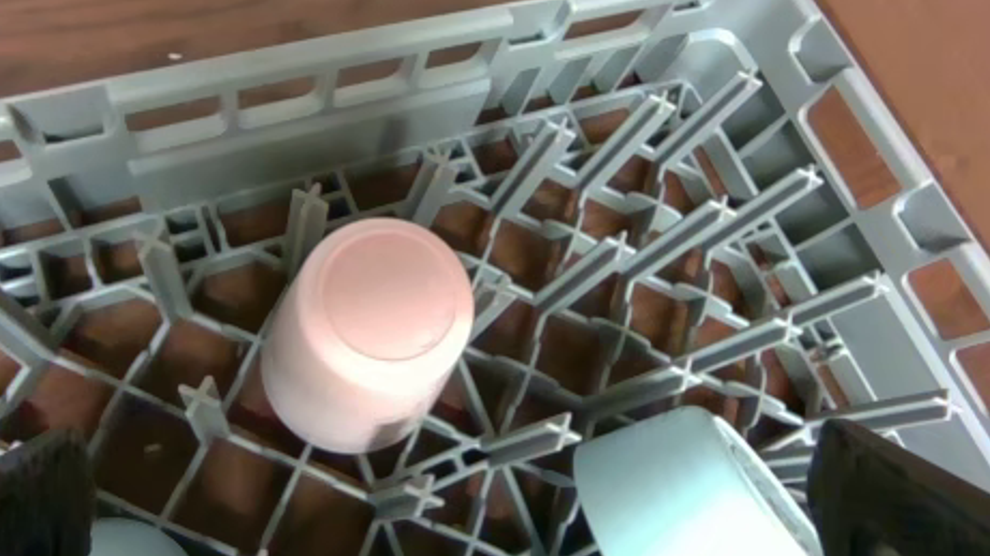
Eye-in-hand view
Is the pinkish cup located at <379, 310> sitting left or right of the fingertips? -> left
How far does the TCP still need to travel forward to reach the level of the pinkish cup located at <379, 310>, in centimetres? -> 11.5 cm
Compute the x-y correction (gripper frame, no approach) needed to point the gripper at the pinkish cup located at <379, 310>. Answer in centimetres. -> left by 2.4 cm; down by 4.2 cm
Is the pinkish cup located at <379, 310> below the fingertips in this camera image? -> no
